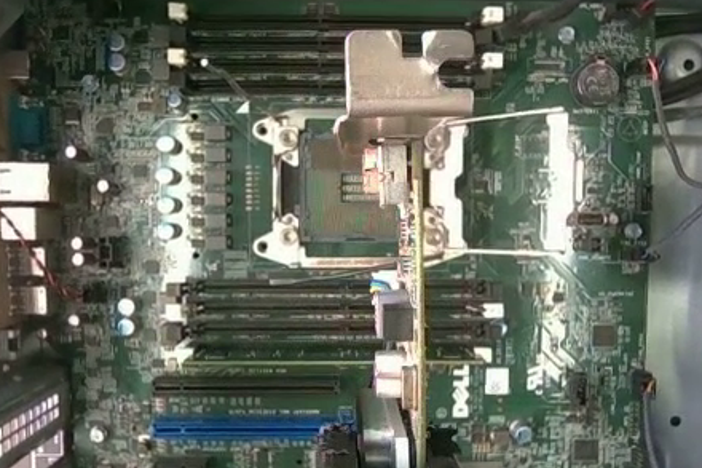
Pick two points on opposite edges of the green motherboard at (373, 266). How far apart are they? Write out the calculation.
True size ≈ 28.0 cm
Endpoints: (61, 273), (641, 261)
Apparent size = √((641 - 61)² + (273 - 261)²) = 580 px
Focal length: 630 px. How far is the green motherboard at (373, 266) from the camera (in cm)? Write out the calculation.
Depth = focal length · true size / apparent size = 630 · 28.0 / 580 = 30.4 cm
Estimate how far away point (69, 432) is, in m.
0.305
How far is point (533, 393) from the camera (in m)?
0.312
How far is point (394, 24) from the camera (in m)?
0.297
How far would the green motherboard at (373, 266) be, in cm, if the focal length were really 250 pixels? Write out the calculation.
Depth = focal length · true size / apparent size = 250 · 28.0 / 580 = 12.1 cm
